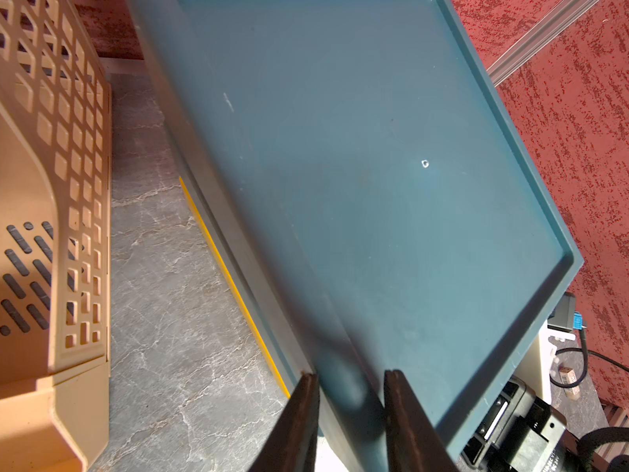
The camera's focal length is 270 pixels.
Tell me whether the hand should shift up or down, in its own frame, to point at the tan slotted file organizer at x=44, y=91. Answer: Up.
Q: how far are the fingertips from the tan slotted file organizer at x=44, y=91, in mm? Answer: 246 millimetres.
